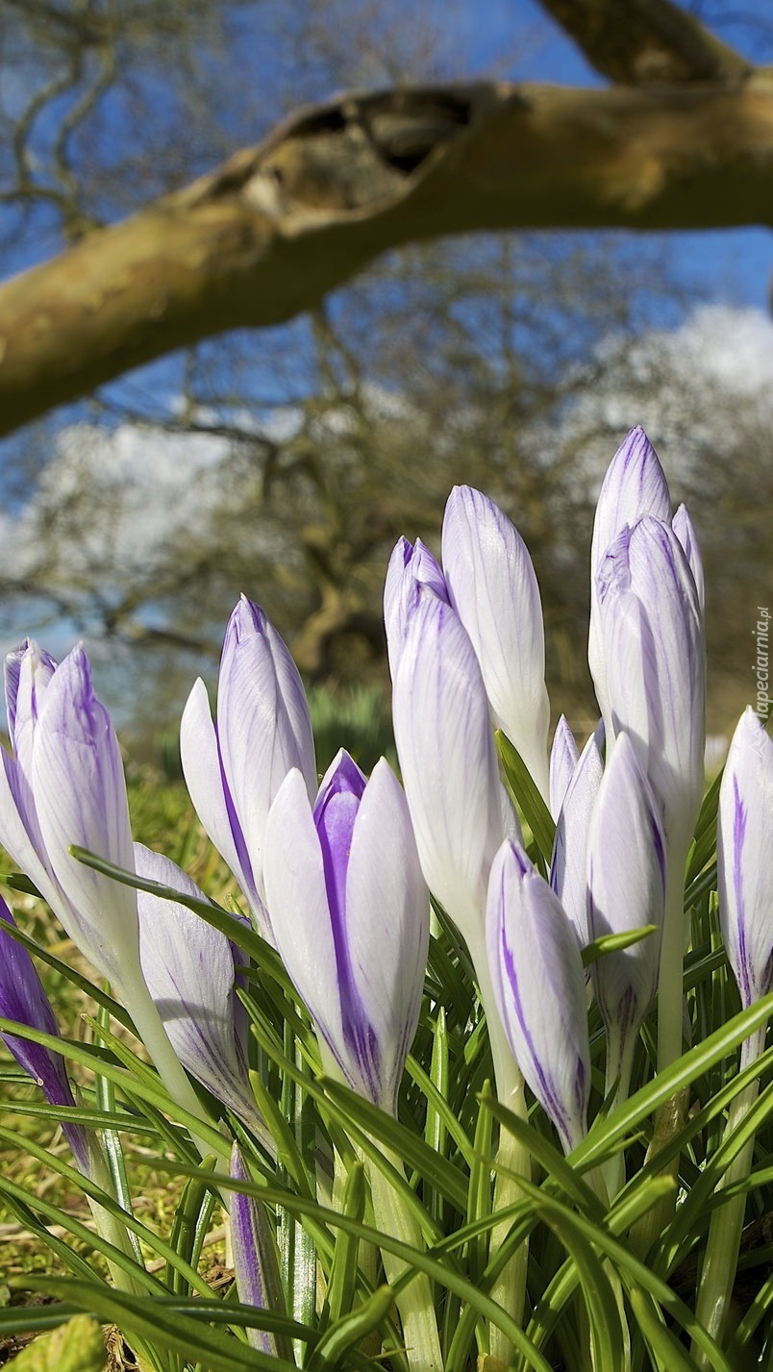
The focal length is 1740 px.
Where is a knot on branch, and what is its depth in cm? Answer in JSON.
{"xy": [355, 153], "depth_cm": 122.2}
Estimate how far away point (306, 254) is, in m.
1.239
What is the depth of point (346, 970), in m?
0.213
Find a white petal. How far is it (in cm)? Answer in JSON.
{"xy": [393, 922], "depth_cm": 20.9}
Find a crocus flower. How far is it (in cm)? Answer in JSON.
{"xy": [350, 918], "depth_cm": 21.0}
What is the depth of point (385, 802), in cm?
20.9
